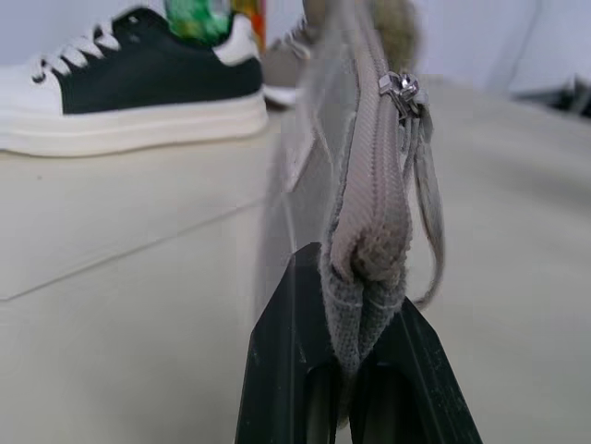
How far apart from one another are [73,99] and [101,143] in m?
0.040

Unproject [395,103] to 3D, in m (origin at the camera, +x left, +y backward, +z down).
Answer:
(-0.025, -0.090, -0.030)

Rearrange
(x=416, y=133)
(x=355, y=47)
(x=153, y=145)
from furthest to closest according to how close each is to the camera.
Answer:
(x=153, y=145), (x=355, y=47), (x=416, y=133)

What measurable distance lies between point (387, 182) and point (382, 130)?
0.063 feet

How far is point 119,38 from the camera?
0.306 metres

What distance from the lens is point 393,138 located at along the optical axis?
79 millimetres

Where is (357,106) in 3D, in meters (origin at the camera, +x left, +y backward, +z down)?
(-0.016, -0.096, -0.031)

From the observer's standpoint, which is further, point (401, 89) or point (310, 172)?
point (310, 172)

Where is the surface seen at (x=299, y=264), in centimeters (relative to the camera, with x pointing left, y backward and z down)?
(-0.1, -7.2, 0.8)

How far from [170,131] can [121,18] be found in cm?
10.5

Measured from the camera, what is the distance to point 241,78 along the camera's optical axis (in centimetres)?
34.9

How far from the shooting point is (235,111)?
359 mm

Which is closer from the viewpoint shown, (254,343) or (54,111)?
(254,343)

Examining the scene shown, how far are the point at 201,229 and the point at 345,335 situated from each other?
0.203m

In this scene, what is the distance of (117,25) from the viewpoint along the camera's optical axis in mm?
313

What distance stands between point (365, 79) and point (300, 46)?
39.5 cm

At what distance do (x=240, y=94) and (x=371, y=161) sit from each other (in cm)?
31.3

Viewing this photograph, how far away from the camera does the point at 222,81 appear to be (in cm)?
33.9

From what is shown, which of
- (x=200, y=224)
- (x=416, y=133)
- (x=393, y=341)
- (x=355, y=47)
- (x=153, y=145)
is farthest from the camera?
(x=153, y=145)

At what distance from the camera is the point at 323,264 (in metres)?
0.067

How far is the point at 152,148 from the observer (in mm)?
343

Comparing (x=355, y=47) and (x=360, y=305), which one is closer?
(x=360, y=305)

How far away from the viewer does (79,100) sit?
30.2 centimetres
